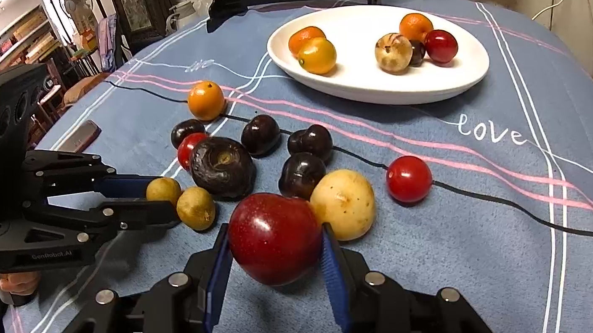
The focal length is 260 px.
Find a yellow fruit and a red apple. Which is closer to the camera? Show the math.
Yellow fruit: pixel (343, 204), depth ≈ 12.1 cm
Red apple: pixel (275, 237), depth ≈ 9.5 cm
Comparison: 9.5 < 12.1
Answer: red apple
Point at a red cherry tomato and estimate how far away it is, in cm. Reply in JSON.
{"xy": [408, 179], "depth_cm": 13.5}
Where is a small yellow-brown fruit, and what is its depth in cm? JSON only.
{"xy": [196, 208], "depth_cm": 15.7}
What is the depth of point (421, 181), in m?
0.133
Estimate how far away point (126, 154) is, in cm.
25.0
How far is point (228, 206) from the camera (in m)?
0.178
